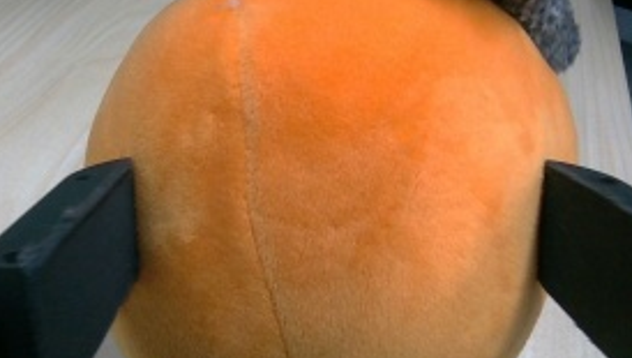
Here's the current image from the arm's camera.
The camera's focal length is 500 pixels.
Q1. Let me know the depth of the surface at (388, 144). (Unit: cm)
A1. About 7.5 centimetres

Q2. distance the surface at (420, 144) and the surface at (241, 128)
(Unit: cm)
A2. About 2.7 centimetres

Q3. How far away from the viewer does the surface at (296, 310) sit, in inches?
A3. About 2.9 inches

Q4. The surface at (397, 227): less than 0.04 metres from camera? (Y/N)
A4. N

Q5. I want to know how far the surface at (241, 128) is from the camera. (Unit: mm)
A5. About 74 millimetres

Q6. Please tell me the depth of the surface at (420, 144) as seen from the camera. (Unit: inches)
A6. About 3.0 inches

